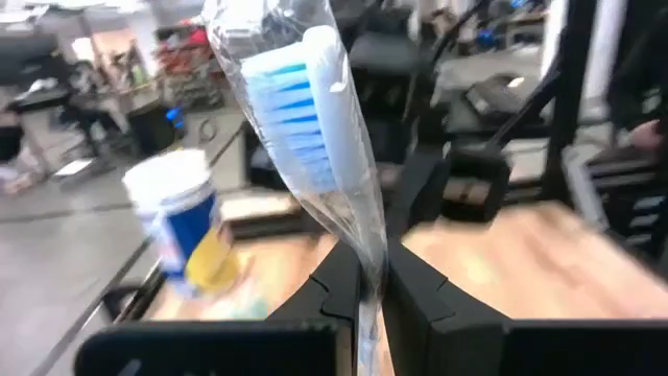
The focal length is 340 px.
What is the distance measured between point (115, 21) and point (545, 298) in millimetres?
4983

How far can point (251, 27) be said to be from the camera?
0.078 m

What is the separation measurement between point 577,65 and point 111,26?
485.1cm

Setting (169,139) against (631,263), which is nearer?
(631,263)

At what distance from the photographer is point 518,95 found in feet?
3.271

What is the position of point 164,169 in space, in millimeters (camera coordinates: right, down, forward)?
(-239, -30, 466)

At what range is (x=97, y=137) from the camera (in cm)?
376.0

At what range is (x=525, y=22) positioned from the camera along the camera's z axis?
414.7 cm

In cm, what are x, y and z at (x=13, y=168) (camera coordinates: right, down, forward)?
(-327.0, -23.2, 337.6)

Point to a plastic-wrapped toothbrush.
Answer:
(304,137)

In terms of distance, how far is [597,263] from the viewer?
0.539 m

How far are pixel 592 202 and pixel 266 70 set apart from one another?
2.354ft

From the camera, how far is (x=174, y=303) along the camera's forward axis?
534 millimetres

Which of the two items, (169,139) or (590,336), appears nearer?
(590,336)

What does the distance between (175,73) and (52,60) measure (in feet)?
4.038

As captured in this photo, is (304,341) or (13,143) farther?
(13,143)

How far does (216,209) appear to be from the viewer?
20.22 inches

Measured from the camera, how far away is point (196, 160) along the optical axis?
48.4cm
